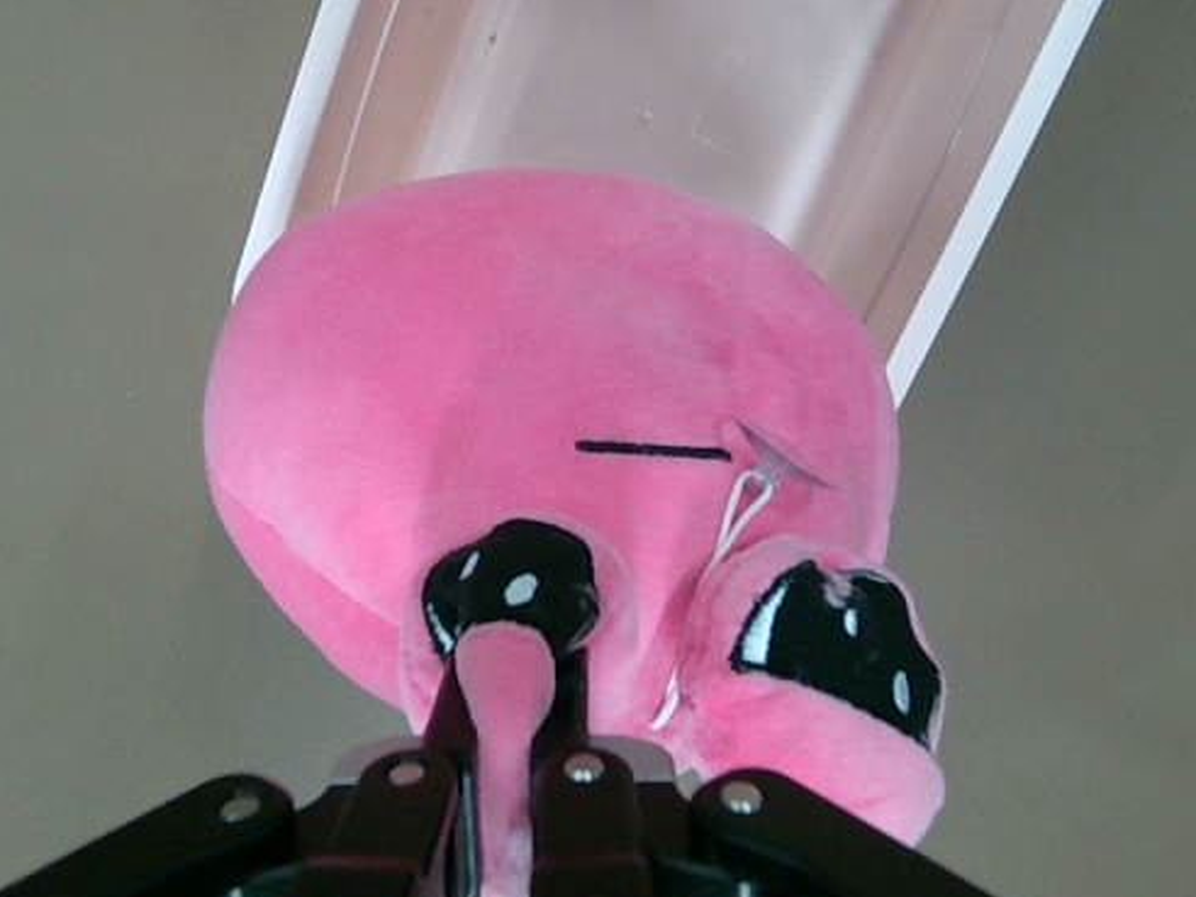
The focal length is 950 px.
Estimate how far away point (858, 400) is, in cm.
21.6
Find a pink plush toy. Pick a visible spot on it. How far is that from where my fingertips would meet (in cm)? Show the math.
Where the fingertips would meet: pixel (518, 695), depth ≈ 16.4 cm
Pink plush toy: pixel (534, 415), depth ≈ 19.4 cm
Ahead = object depth - fingertip depth = 19.4 - 16.4 = 3.0 cm
Right of the fingertips ≈ 0.1 cm
Down from the fingertips ≈ -4.7 cm
Straight-line distance = √(ahead² + right² + down²) = √(3.0² + 0.1² + (-4.7)²) = 5.6 cm
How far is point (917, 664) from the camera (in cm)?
17.0
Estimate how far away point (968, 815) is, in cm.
53.4
